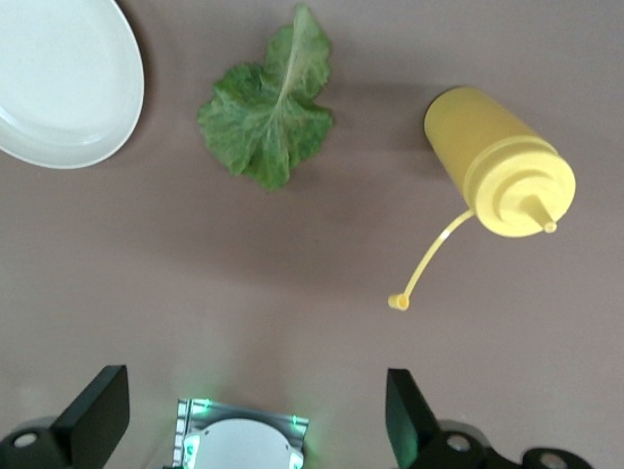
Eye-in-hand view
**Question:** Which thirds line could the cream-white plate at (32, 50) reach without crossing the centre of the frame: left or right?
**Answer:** left

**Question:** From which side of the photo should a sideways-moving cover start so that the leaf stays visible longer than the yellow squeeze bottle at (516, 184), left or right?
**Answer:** right

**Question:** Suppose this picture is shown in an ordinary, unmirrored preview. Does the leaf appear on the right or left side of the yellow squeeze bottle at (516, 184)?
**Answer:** left

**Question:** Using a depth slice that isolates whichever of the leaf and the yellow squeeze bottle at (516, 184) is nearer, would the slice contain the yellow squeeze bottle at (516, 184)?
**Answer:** yes

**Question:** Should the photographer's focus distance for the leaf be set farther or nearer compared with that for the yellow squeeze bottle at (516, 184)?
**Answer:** farther

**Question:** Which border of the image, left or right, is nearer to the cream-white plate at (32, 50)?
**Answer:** left

